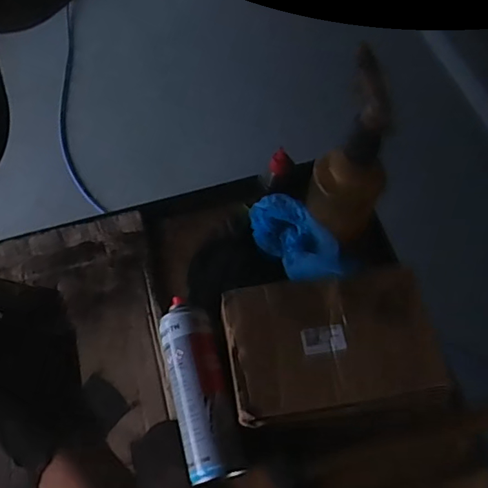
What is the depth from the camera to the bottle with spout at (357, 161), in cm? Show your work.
Edges: (381, 69), (322, 225)
Actual size across the line of sight: about 18.7 cm
Apparent size = sqrt((381 - 322)^2 + (225 - 69)^2) = 167 px
Focal length: about 500 px
Depth = focal length * actual size / apparent size = 500 * 18.7 / 167 = 56.0 cm
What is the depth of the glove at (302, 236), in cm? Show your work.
Edges: (264, 196), (338, 275)
Actual size across the line of sight: about 14.3 cm
Apparent size = sqrt((338 - 264)^2 + (275 - 196)^2) = 108 px
Depth = focal length * actual size / apparent size = 500 * 14.3 / 108 = 66.2 cm
